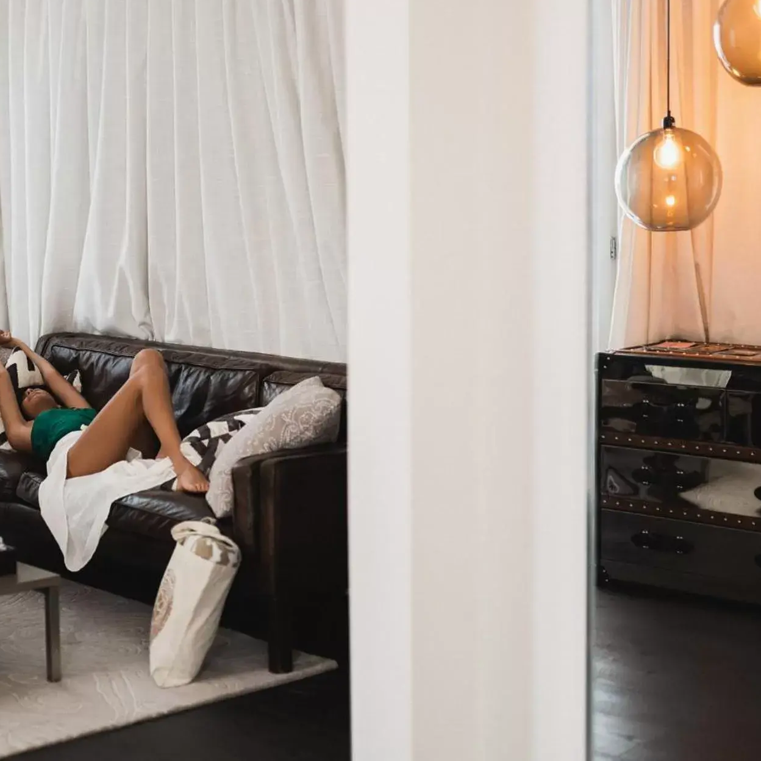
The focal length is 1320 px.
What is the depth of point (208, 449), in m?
4.410
